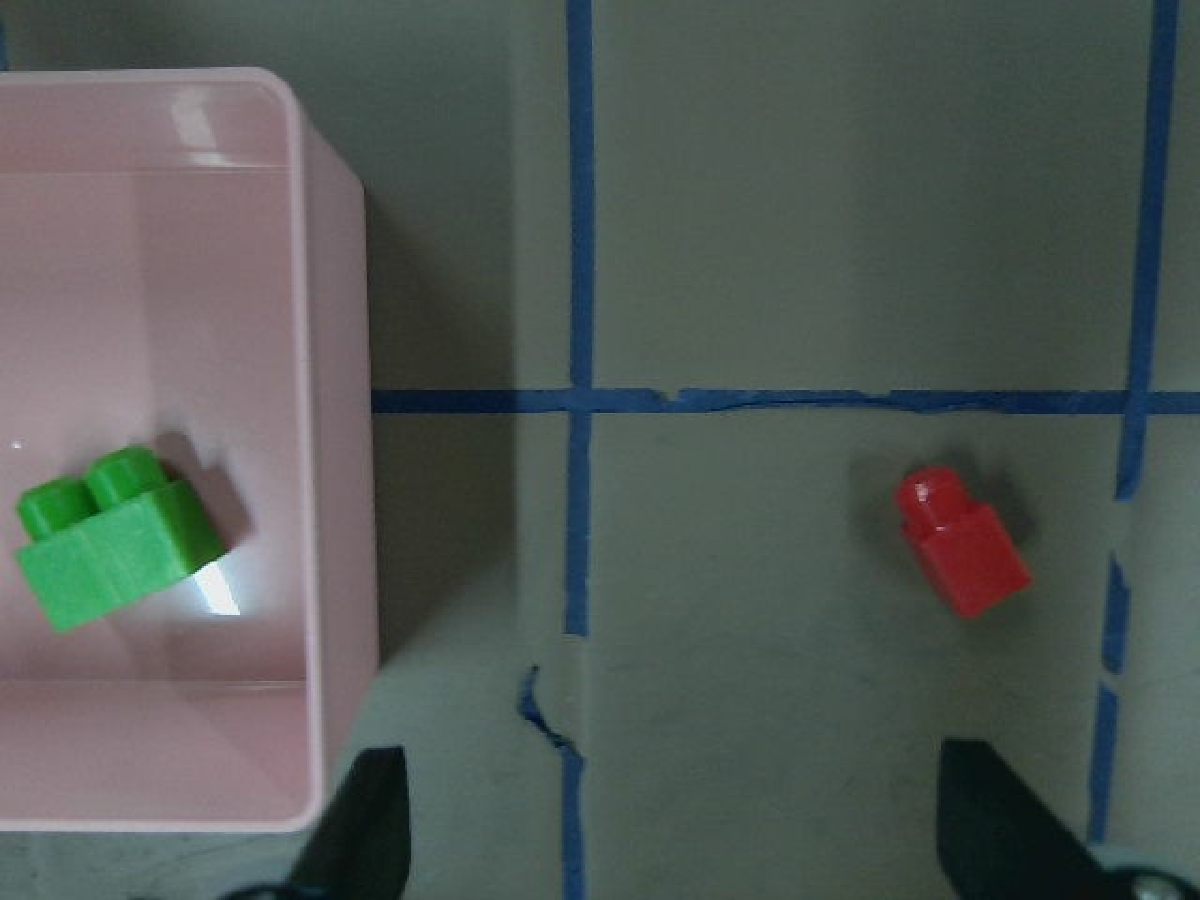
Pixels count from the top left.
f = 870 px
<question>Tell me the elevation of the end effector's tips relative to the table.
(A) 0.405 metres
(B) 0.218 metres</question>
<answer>B</answer>
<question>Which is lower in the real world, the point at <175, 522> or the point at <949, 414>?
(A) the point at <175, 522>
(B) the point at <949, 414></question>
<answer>B</answer>
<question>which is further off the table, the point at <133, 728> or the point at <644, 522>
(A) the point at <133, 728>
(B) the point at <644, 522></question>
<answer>A</answer>
